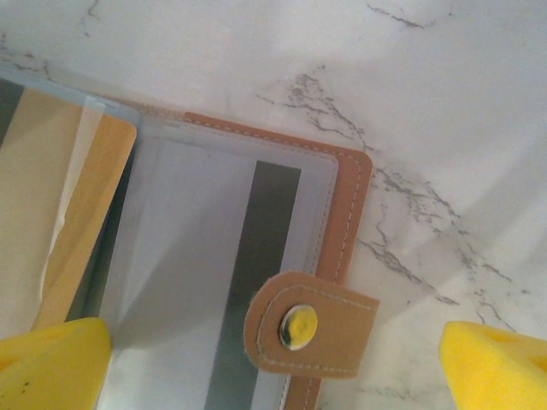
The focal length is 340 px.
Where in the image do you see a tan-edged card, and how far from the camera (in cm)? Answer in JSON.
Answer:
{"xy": [81, 188], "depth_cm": 9.1}

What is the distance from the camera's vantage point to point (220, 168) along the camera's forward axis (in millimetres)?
92

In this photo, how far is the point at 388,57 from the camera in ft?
0.35

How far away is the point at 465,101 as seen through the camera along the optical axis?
106mm

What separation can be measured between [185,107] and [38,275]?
2.54 inches

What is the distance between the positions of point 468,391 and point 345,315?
34 mm

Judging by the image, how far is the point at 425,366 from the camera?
0.10 meters

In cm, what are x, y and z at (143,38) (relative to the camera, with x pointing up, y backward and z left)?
(5.4, -10.7, 4.2)

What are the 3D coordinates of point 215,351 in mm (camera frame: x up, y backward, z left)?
(-39, -91, 16)

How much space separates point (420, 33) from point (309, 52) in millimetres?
36

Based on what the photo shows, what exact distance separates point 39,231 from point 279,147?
71mm

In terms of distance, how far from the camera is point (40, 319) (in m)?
0.09

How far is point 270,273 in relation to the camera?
9.2cm

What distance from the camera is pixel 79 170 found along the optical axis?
3.60 inches

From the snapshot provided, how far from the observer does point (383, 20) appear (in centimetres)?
10.6
